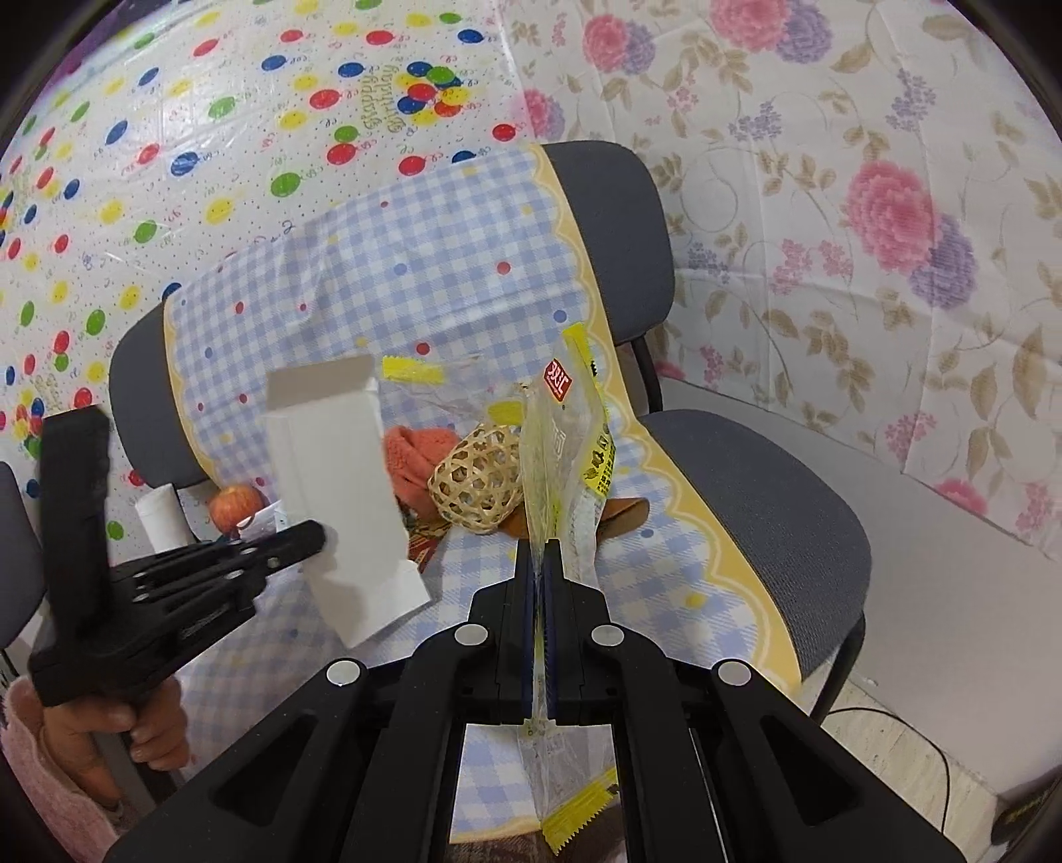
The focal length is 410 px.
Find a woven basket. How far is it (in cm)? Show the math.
Pixel: (473, 486)
Opposite edges: (453, 450), (514, 508)
Apparent span = sqrt((514 - 453)^2 + (508 - 450)^2) = 84 px
True span: about 6.5 cm
Distance from the camera = focal length * true span / apparent span = 410 * 6.5 / 84 = 31.7 cm
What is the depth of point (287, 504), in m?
0.19
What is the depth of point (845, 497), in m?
0.41
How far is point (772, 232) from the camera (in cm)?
36.1
